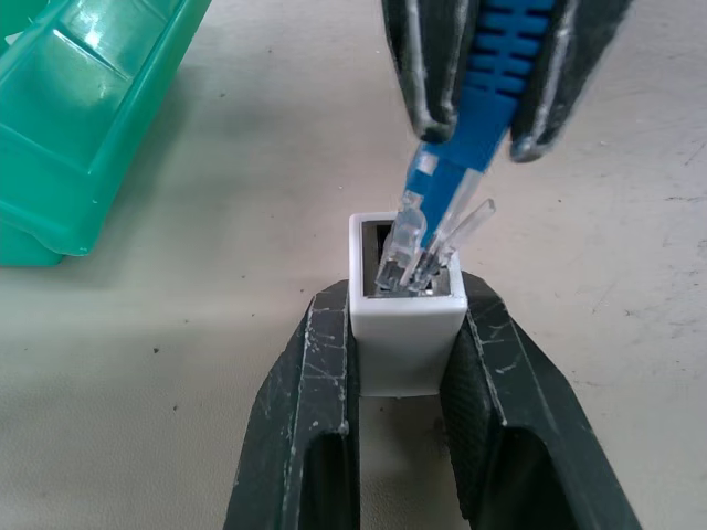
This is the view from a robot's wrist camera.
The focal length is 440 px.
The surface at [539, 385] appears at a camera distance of 62 mm.
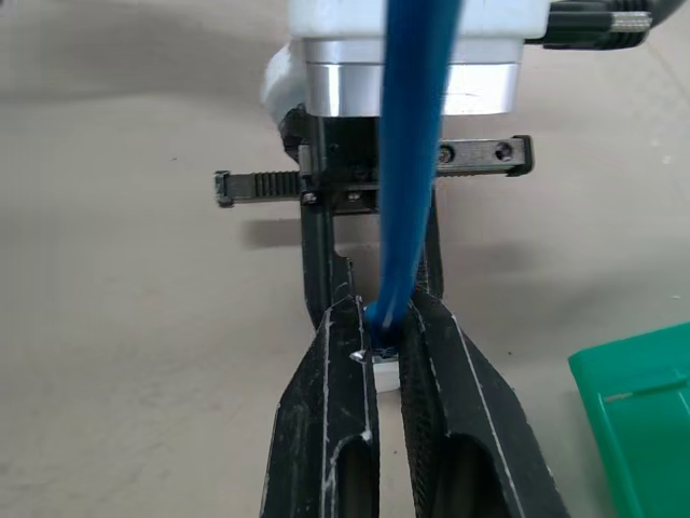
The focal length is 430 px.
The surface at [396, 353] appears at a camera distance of 92 mm.
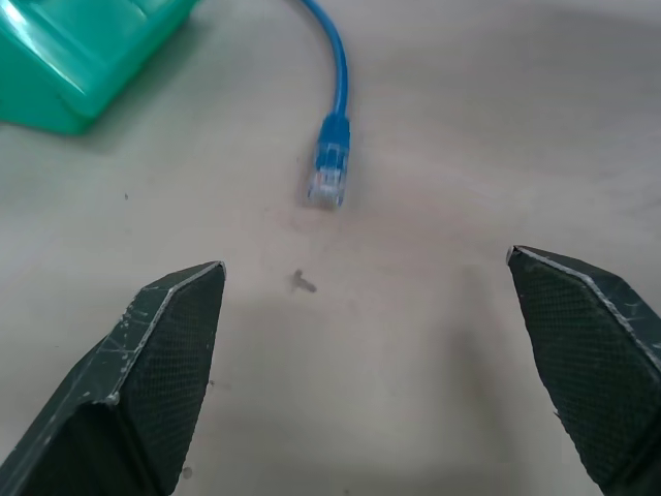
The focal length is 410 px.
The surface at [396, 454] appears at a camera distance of 91 mm.
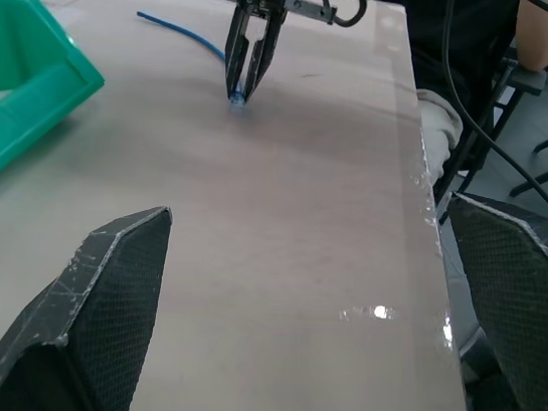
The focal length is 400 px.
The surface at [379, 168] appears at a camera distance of 279 mm.
